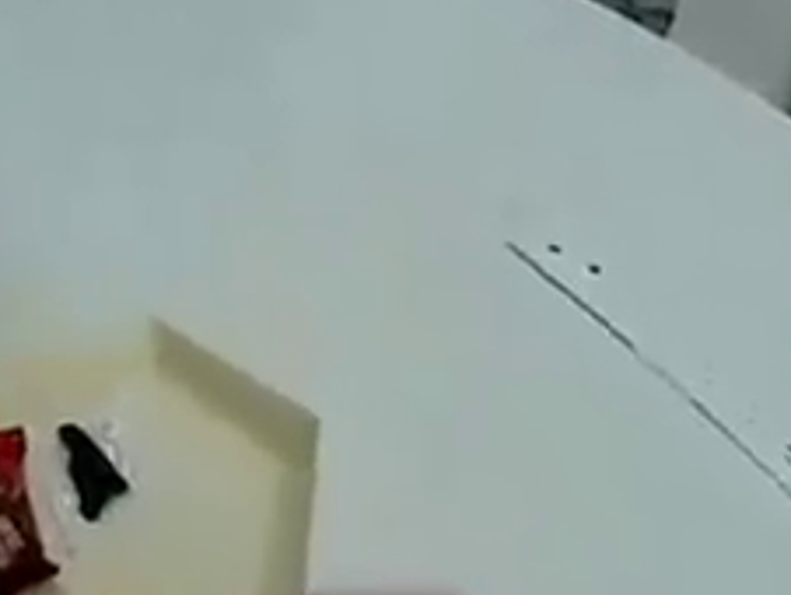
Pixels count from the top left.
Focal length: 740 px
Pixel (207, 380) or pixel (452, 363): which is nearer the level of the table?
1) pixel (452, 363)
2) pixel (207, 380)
1
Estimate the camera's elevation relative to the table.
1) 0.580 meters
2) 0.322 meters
2
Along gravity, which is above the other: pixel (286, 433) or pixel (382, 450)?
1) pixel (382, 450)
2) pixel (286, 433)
2
